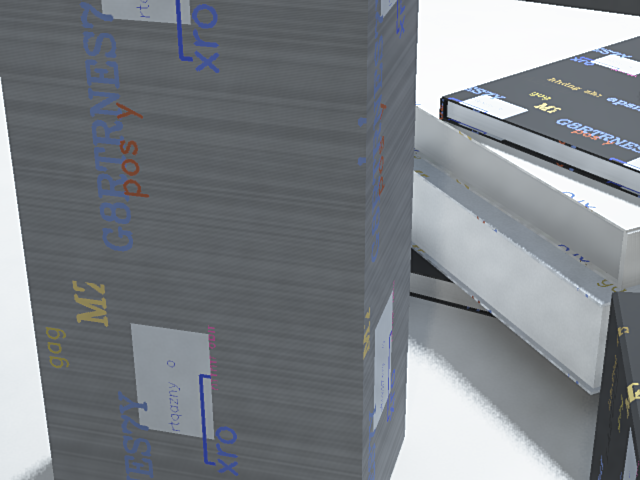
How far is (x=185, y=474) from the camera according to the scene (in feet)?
1.099

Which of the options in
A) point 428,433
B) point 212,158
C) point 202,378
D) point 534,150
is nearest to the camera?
point 212,158

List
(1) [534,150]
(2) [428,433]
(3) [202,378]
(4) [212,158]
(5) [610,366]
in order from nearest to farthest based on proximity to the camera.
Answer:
(5) [610,366] → (4) [212,158] → (3) [202,378] → (2) [428,433] → (1) [534,150]

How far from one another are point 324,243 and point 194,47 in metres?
0.057

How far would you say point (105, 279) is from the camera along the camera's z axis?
1.025ft

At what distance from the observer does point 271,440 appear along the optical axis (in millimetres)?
321

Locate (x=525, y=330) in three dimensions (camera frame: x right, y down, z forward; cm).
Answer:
(7.3, 3.2, 41.8)

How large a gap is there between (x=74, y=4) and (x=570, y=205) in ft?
0.622

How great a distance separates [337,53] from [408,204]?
8.3 cm

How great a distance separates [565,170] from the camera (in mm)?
412

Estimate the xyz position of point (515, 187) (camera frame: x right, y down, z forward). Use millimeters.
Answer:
(70, -19, 424)

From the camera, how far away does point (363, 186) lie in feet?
0.919

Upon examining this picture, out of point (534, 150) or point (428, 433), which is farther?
point (534, 150)

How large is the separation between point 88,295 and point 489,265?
0.169 metres

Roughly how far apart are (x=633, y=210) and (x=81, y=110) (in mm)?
186

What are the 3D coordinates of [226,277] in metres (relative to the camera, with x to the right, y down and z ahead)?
(-0.024, 0.010, 0.302)

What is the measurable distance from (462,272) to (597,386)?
0.081 m

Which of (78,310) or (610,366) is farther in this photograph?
(78,310)

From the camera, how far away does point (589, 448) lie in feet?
1.246

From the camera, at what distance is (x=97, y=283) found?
31.4 cm

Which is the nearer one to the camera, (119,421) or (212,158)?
(212,158)

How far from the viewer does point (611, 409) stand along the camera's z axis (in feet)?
0.660

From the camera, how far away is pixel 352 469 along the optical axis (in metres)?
0.318
